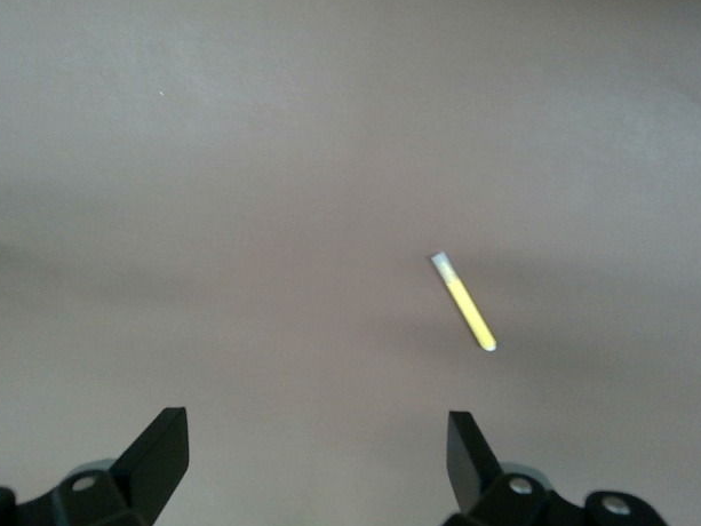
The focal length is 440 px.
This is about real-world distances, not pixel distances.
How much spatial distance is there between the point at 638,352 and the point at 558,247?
168 millimetres

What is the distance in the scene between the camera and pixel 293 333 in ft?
1.742

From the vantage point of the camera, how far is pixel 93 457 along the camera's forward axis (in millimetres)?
584

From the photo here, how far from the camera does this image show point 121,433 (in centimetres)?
57.3

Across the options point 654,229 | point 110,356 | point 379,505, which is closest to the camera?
point 654,229

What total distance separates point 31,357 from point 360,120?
49.8 cm

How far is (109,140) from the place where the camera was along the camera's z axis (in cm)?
48.4

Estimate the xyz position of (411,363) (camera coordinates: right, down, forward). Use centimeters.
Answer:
(7.3, 12.1, 53.5)

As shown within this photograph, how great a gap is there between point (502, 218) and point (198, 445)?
18.60 inches

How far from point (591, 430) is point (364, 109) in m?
0.478

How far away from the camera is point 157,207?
500 millimetres

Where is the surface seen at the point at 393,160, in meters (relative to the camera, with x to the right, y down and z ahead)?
(0.047, -0.111, 0.479)

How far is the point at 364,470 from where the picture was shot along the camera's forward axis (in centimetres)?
57.5

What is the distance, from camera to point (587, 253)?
0.496 meters

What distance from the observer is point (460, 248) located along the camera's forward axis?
19.68 inches

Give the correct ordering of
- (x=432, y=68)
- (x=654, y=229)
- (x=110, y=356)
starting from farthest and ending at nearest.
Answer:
1. (x=110, y=356)
2. (x=654, y=229)
3. (x=432, y=68)

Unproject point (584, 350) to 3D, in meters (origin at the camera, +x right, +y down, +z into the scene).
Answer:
(0.279, 0.104, 0.524)

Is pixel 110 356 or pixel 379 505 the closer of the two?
pixel 110 356

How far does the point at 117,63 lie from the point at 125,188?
0.131 meters

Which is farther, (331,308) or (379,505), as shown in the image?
(379,505)

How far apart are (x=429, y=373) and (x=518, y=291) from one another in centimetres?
14.4

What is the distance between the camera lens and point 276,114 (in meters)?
0.472

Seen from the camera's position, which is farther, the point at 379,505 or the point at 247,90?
the point at 379,505
